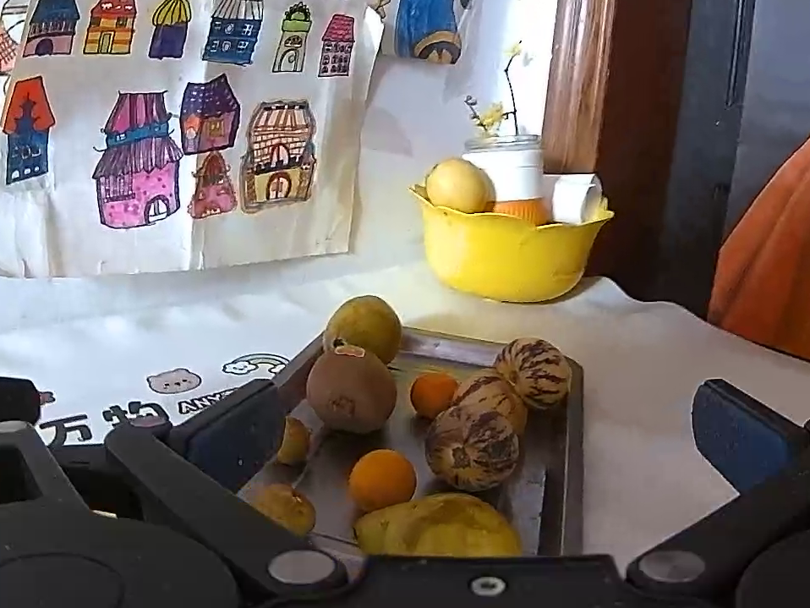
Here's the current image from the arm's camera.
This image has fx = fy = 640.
[request] Is the part of the grey metal tray at [562, 462] lost if only the left half of the frame is kept?
[reply] yes
[request] Reading the photo row by row from the top, which of the round green-yellow fruit at [363, 327] or the yellow fruit at [458, 185] would you reach first?
[reply] the yellow fruit
